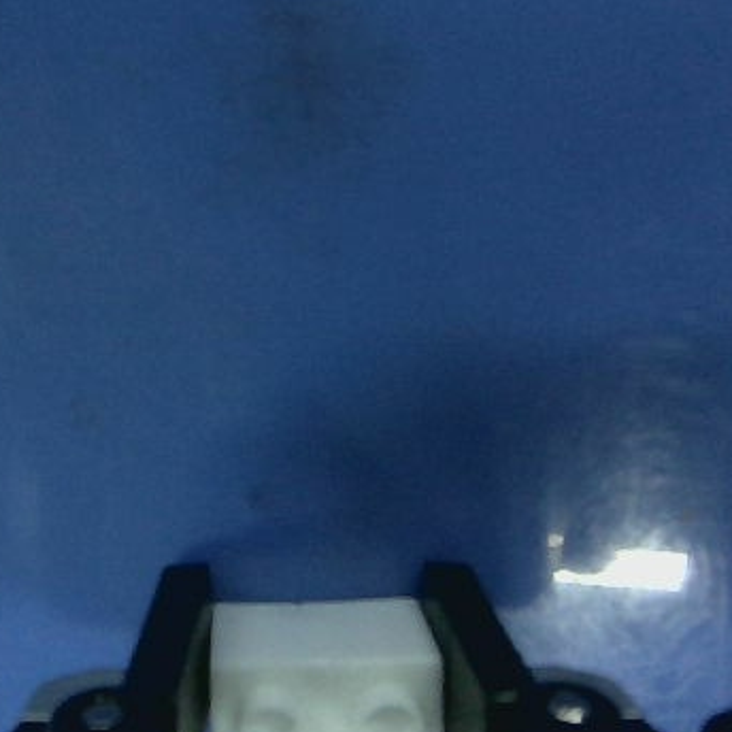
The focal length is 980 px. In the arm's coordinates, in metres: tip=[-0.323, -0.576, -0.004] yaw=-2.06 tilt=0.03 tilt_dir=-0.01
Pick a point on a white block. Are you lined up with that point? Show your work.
White block: at (322, 686)
Going straight down, the gripper lands at: (322, 610)
Error right in the image ≈ -0.002 m
Error up in the image ≈ -0.001 m
Image right, in the arm's axes = (cos(yaw), sin(yaw)) = (cos(-2.06), sin(-2.06)) = (-0.470, -0.883)
Image up, in the arm's axes = (-sin(yaw), cos(yaw)) = (0.883, -0.470)
Move = error right × image right + error up × image up = -0.002 × (-0.470, -0.883) + (-0.001) × (0.883, -0.470) = (0.000, 0.002) m
Goal = tip + move = (-0.323, -0.576) + (0.000, 0.002) = (-0.323, -0.574) m
Length of the move = √(0.000² + 0.002²) = 0.002 m
Lined up (within 0.02 m)? 0.002 < 0.02, so yes
